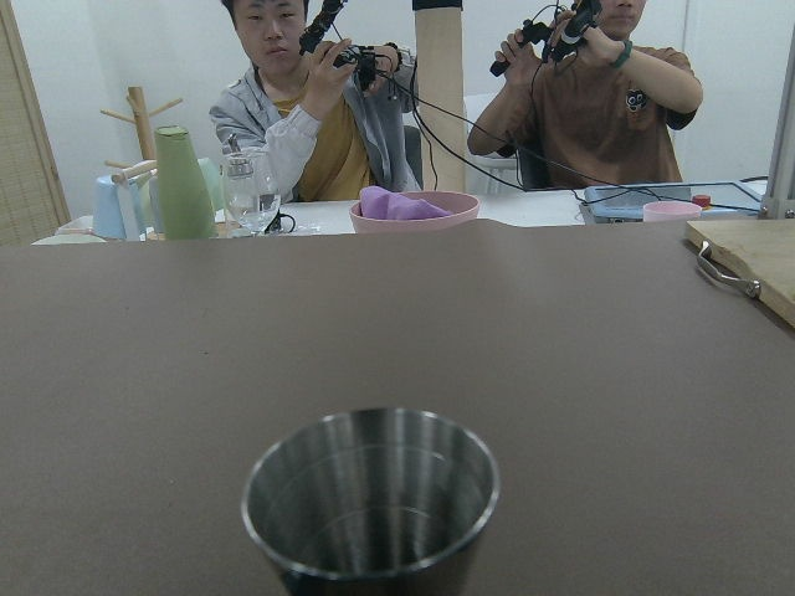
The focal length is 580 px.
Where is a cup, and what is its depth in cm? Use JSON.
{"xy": [374, 502], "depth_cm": 13.1}
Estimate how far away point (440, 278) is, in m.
0.540
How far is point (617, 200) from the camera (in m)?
1.086
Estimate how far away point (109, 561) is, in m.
0.245
